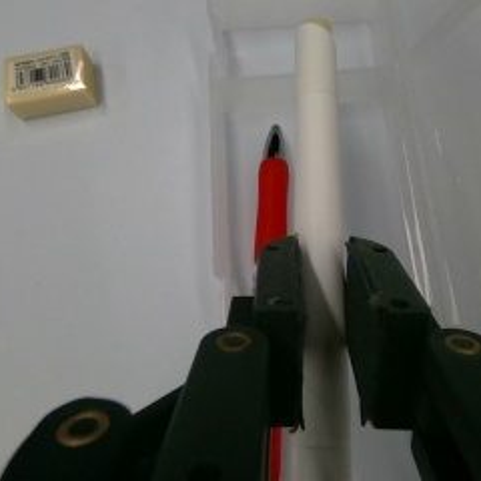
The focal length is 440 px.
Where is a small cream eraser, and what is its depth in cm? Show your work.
Pixel: (49, 77)
Edge pixels: (5, 90), (93, 74)
Apparent size = sqrt((93 - 5)^2 + (90 - 74)^2) = 89 px
Physical size ≈ 3.4 cm
Distance from the camera = focal length * physical size / apparent size = 440 * 3.4 / 89 = 16.8 cm
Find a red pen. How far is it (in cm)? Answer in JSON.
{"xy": [273, 173], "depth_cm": 15.8}
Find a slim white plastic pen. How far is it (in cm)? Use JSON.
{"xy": [321, 443], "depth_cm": 8.2}
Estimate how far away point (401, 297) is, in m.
0.072
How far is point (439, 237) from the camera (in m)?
0.163
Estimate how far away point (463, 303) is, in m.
0.156
